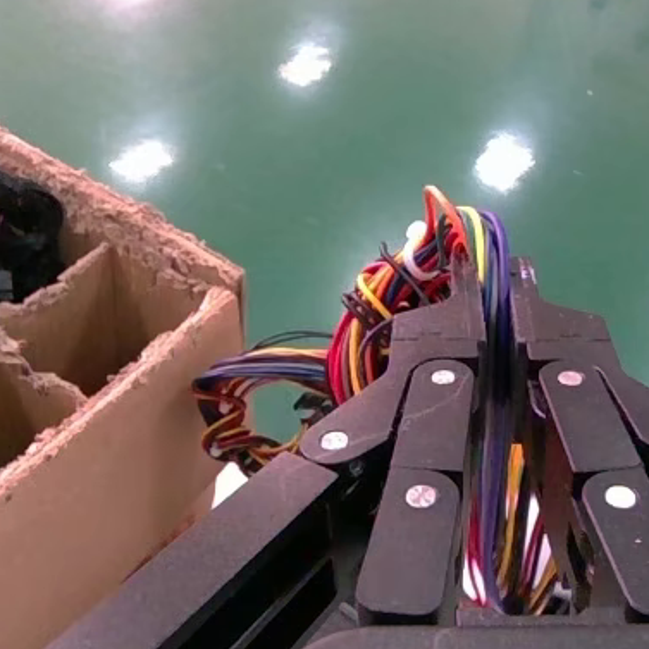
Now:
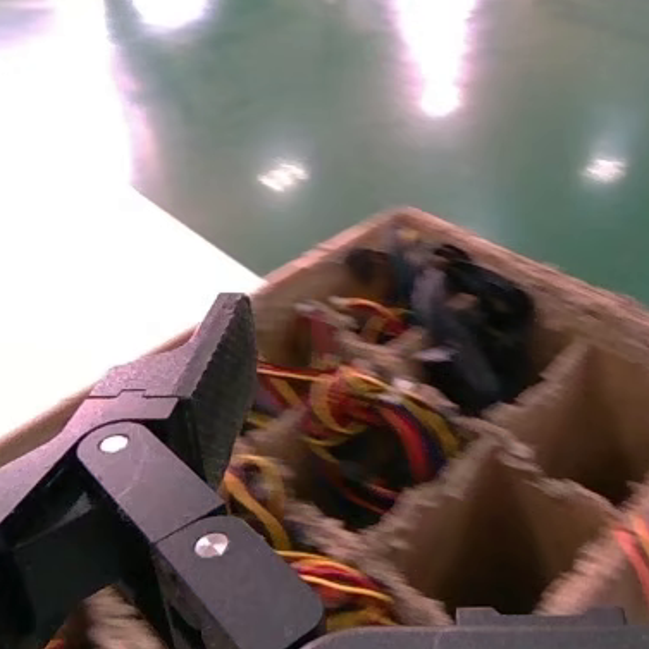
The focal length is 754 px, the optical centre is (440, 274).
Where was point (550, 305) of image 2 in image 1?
[75, 209]
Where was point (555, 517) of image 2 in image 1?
[43, 407]
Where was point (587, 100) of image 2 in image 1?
out of view
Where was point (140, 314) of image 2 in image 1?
out of view
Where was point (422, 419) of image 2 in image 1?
out of view
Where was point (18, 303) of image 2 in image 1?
out of view
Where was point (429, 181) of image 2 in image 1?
[95, 59]
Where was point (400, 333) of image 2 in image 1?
out of view
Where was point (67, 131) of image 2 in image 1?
out of view
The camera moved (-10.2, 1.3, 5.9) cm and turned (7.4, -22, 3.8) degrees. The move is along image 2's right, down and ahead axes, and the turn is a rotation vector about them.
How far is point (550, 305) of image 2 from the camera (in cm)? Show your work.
Match in image 1: (75, 209)
Lens distortion: small
Without the rotation = (75, 209) rotated by (-7.4, 22, -3.8) degrees = (390, 322)
Shift in x = 390 - 550 = -160 px
Pixels from centre = 390 - 440 = -50 px
Depth = (focal length * move right - pixels from centre * move ahead) / shift = (754 * (-10.2) - (-50) * 5.9) / (-160) = (-7690.8 - (-295)) / (-160) = -7395.8 / (-160) = 46.2 cm
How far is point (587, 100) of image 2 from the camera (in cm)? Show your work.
Match in image 1: out of view, so can't triangulate
Depth by eye ≈ 284.1 cm
